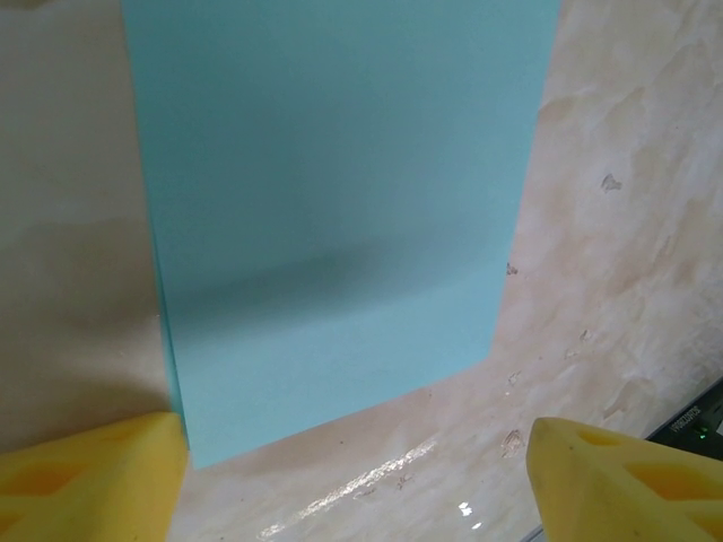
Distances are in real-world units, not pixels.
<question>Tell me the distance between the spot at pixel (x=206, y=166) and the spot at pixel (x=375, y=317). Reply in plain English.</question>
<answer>Measured in 3D, the distance from the spot at pixel (x=206, y=166) to the spot at pixel (x=375, y=317) is 0.058 m.</answer>
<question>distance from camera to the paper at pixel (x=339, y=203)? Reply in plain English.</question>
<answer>The estimated depth of the paper at pixel (x=339, y=203) from the camera is 0.095 m.</answer>
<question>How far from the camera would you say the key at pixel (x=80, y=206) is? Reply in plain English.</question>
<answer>No key in view, so I can't say.</answer>
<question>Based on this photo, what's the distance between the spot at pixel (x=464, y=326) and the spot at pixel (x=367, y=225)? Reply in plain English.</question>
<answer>The real-world distance between the spot at pixel (x=464, y=326) and the spot at pixel (x=367, y=225) is approximately 0.056 m.</answer>
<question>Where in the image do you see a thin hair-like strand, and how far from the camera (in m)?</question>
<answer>I can't spot any thin hair-like strand.</answer>
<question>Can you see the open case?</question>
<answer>no</answer>
